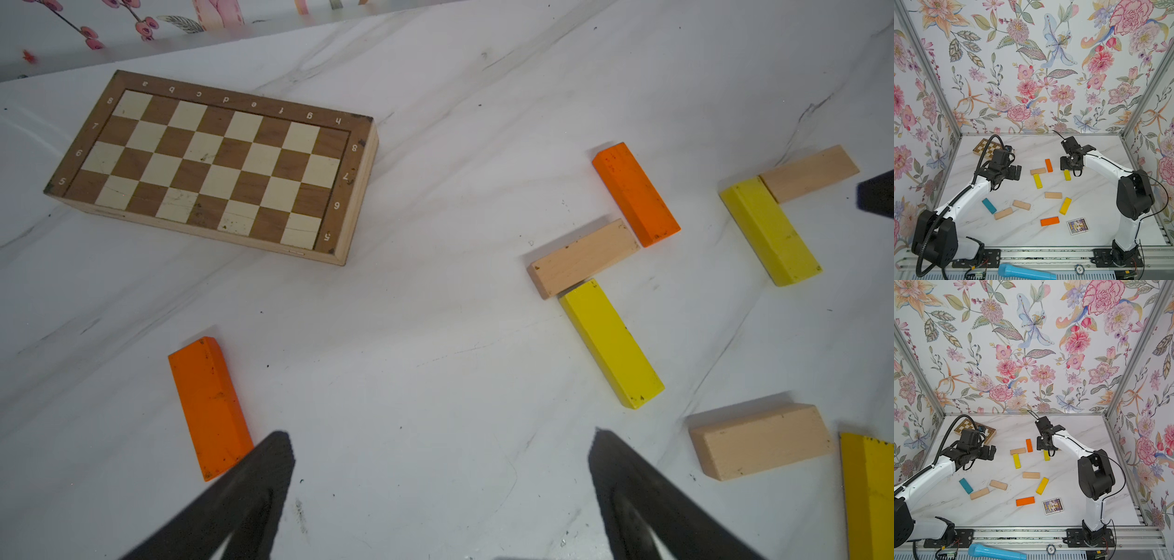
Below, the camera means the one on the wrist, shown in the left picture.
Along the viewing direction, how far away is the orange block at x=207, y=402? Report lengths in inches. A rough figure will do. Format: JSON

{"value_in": 9}

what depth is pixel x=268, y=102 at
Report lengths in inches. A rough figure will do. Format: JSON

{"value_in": 11}

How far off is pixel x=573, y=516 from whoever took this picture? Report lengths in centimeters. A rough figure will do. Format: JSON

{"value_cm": 22}

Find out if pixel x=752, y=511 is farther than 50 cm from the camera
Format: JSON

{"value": false}

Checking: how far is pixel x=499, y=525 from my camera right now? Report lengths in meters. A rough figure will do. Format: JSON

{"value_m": 0.22}

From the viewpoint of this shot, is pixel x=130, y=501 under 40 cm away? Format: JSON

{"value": true}

